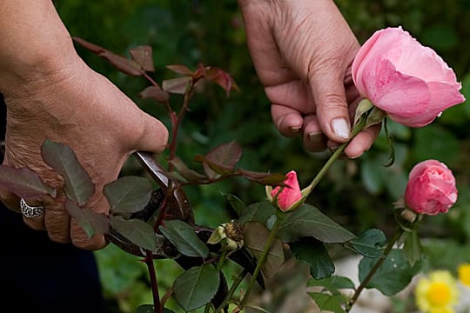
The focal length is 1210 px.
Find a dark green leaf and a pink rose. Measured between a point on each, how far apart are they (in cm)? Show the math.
Dark green leaf: at (312, 227), depth ≈ 92.0 cm
Pink rose: at (405, 77), depth ≈ 92.5 cm
Difference in the image plane ≈ 13.4 cm
Depth difference = 92.5 − 92.0 = 0.5 cm
Distance = √(difference in the image plane² + depth difference²) = √(13.4² + 0.5²) = 13.4 cm
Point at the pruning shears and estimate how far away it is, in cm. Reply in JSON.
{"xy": [174, 212], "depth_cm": 100.8}
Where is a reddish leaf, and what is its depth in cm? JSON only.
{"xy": [113, 58], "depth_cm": 102.5}
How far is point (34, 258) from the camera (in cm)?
146.3
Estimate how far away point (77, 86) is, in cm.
99.0
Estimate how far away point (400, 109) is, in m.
0.942
